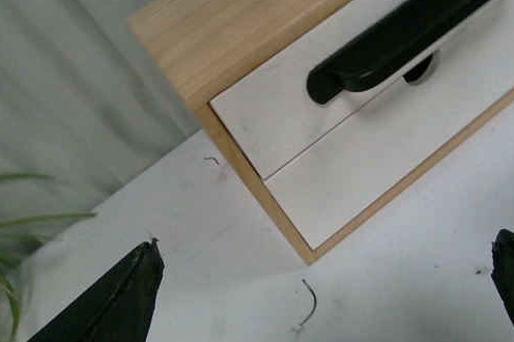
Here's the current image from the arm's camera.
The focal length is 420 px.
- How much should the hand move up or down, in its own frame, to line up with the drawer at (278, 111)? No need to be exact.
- down by 5 centimeters
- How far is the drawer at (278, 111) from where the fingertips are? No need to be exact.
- 19 centimeters
